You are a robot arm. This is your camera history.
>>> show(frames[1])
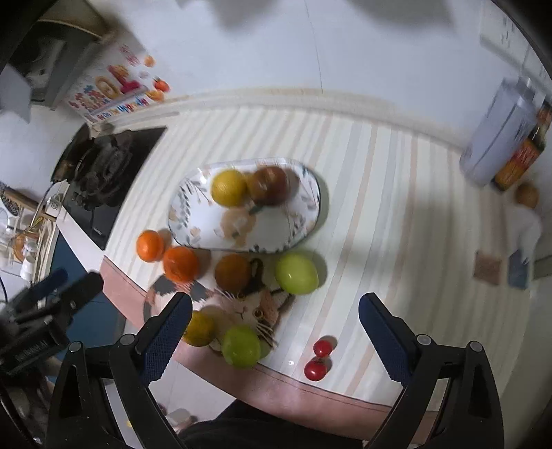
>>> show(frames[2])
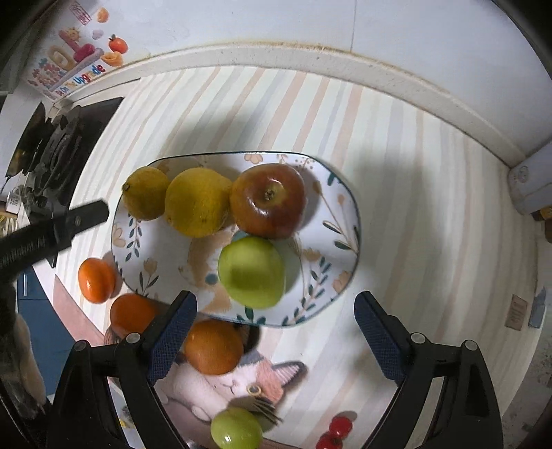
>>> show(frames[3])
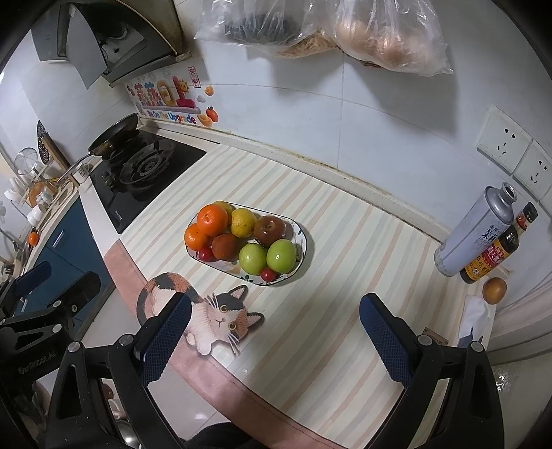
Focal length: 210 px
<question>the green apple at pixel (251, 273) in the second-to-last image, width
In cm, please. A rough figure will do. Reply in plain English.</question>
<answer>roughly 5 cm</answer>
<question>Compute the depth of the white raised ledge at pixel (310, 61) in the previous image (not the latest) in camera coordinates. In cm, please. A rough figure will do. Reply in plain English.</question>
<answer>About 22 cm.</answer>
